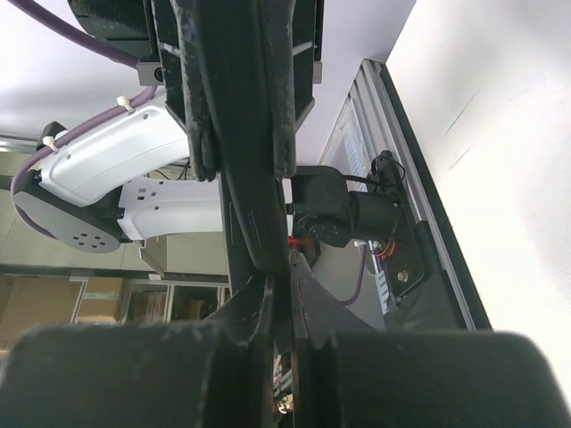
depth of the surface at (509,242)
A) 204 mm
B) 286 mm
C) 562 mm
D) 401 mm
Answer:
B) 286 mm
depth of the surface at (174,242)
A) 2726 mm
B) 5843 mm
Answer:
A) 2726 mm
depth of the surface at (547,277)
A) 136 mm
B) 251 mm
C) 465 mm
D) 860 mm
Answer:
B) 251 mm
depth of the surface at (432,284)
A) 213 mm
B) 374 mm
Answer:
B) 374 mm
